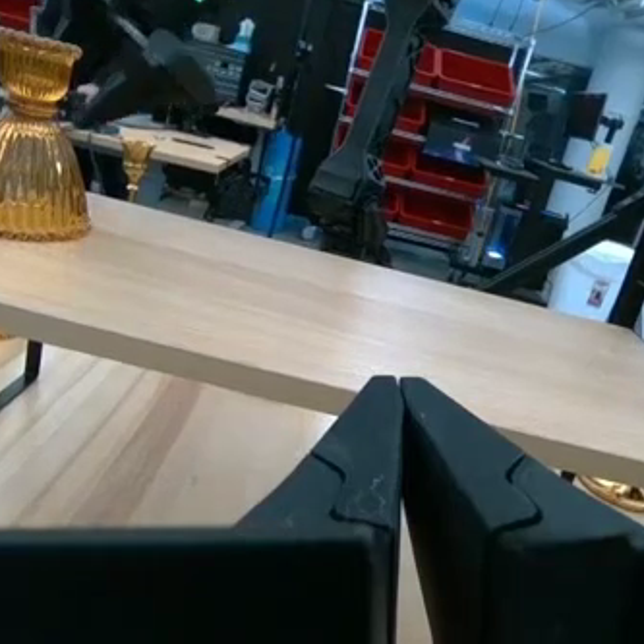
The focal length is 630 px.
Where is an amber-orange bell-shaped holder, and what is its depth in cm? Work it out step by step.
Location: (18, 186)
Edges: (10, 239), (61, 42)
Size in the image = √((61 − 10)² + (239 − 42)²) = 203 px
Actual size ≈ 9.4 cm
Distance from the camera = focal length × actual size / size in the image = 630 × 9.4 / 203 = 29.2 cm
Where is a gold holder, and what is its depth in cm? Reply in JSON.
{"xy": [138, 144], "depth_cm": 197.6}
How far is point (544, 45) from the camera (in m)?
3.862
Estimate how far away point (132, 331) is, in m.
0.231
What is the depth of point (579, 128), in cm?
377.9
